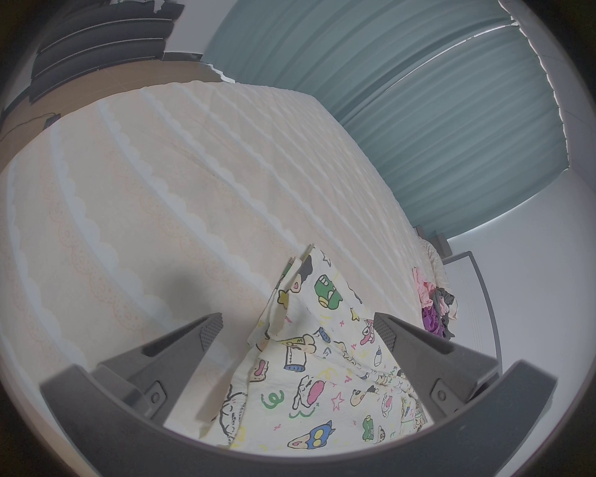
Depth-wise, which is further back, the spot at (266,142) or the spot at (233,271)?
The spot at (266,142) lies farther out.
Depth-wise, which is further back, the spot at (203,204) or the spot at (164,218)?
The spot at (203,204) lies farther out.
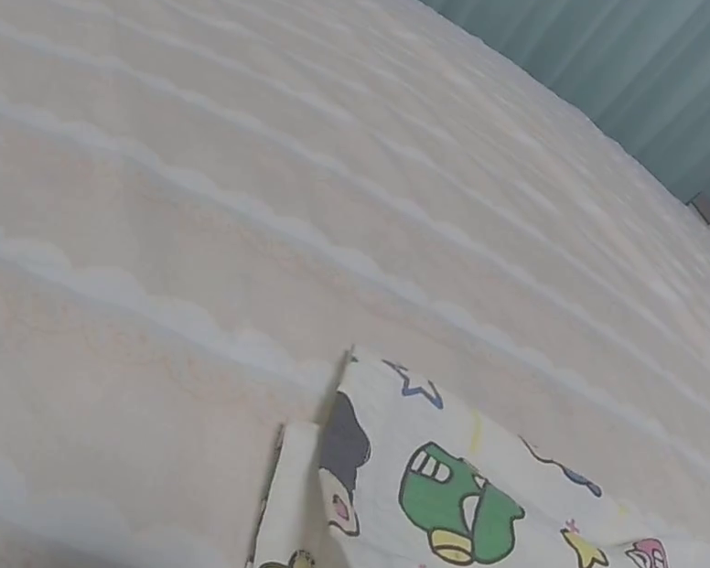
Depth-wise, which is further back, the spot at (597,97) or the spot at (498,259)?
The spot at (597,97) lies farther out.
Depth-wise, which is further back, the spot at (102,188) or the spot at (684,38)?
The spot at (684,38) lies farther out.
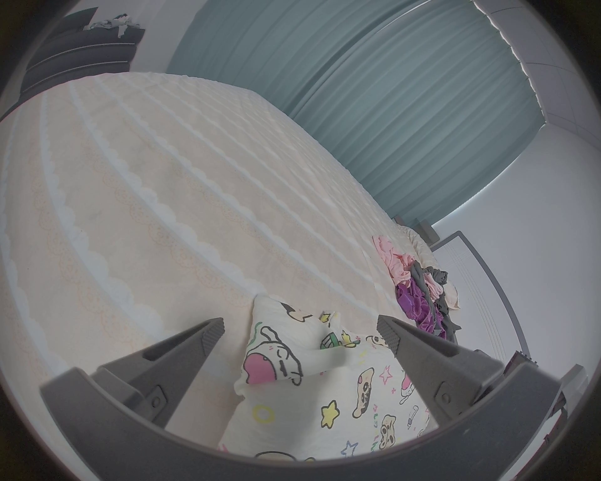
Depth-wise, which is further back, the spot at (303,162) or the spot at (205,160)?
The spot at (303,162) lies farther out.
Depth-wise, which is further back, the spot at (238,210) or the spot at (362,295)?
The spot at (362,295) lies farther out.
